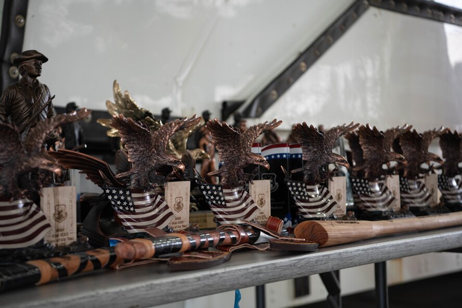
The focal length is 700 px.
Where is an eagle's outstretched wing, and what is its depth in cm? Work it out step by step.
Pixel: (87, 167)
Edges: (48, 151), (124, 184)
Apparent size = √((124 − 48)² + (184 − 151)²) = 83 px
Real size ≈ 16.0 cm
Distance from the camera = focal length × real size / apparent size = 700 × 16.0 / 83 = 134.9 cm
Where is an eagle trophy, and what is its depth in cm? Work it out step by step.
Pixel: (150, 122)
Edges: (105, 101), (209, 157)
Apparent size = √((209 − 105)² + (157 − 101)²) = 118 px
Real size ≈ 28.2 cm
Distance from the camera = focal length × real size / apparent size = 700 × 28.2 / 118 = 167.3 cm
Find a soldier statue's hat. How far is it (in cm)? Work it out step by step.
Pixel: (29, 57)
Edges: (13, 59), (47, 58)
Apparent size = √((47 − 13)² + (59 − 58)²) = 34 px
Real size ≈ 6.6 cm
Distance from the camera = focal length × real size / apparent size = 700 × 6.6 / 34 = 135.9 cm
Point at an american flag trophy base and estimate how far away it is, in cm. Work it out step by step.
Pixel: (139, 208)
Edges: (104, 192), (170, 220)
Apparent size = √((170 − 104)² + (220 − 192)²) = 72 px
Real size ≈ 13.4 cm
Distance from the camera = focal length × real size / apparent size = 700 × 13.4 / 72 = 130.3 cm
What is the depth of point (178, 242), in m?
1.232
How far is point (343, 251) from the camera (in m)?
1.333
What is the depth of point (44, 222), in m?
1.185
